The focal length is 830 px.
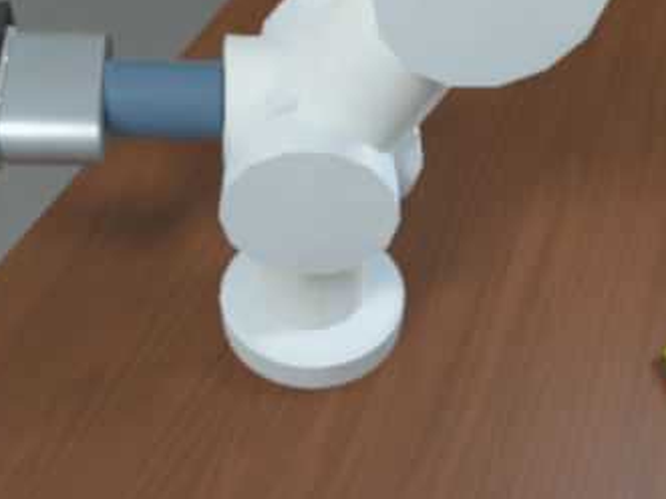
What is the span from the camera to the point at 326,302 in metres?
0.570

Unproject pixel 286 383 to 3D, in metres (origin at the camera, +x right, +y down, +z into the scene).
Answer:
(-0.034, 0.097, 0.595)

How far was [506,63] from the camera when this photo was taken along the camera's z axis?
1.311 ft

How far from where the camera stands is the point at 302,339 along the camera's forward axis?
586mm

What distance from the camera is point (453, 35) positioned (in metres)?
0.387

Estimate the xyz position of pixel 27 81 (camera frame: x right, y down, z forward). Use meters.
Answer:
(-0.184, -0.101, 0.483)

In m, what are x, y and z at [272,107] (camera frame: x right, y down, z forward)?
(-0.035, -0.081, 0.468)

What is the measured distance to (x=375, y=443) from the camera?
0.572m

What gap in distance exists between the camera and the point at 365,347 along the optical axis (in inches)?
22.99

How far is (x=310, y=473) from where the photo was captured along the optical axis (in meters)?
0.556

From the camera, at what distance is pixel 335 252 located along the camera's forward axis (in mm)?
502

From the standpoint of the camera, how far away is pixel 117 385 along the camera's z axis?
598 millimetres
